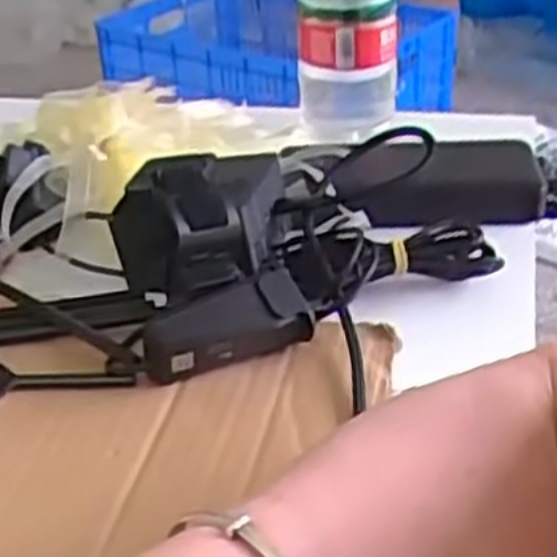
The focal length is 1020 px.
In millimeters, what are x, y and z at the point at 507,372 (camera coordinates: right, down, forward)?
(78, 32, 343)

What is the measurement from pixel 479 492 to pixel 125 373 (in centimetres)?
19.9

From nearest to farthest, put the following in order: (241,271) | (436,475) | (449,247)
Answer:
(436,475)
(241,271)
(449,247)

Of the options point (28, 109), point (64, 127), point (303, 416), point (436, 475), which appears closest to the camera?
point (436, 475)

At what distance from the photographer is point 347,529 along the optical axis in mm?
292

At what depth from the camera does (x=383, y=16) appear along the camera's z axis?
650mm

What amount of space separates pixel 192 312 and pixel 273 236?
117mm

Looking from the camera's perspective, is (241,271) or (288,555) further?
(241,271)

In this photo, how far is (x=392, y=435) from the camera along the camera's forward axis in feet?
1.055

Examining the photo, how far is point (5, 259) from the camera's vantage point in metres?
0.571

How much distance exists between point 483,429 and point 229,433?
140 mm

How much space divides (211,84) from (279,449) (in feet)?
6.427

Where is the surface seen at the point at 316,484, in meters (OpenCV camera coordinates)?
(0.011, 0.062, 0.302)

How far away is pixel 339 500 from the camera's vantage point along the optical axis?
0.298 metres

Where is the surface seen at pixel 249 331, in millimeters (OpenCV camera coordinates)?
(-13, 24, 457)

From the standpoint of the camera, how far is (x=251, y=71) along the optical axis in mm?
2193

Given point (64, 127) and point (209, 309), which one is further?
point (64, 127)

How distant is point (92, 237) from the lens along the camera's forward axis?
574 millimetres

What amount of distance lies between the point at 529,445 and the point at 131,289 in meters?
0.266

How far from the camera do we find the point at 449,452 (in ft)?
1.039

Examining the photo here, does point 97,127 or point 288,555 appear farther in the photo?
point 97,127

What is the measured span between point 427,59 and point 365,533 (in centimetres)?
204.1

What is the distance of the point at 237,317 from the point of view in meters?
0.457
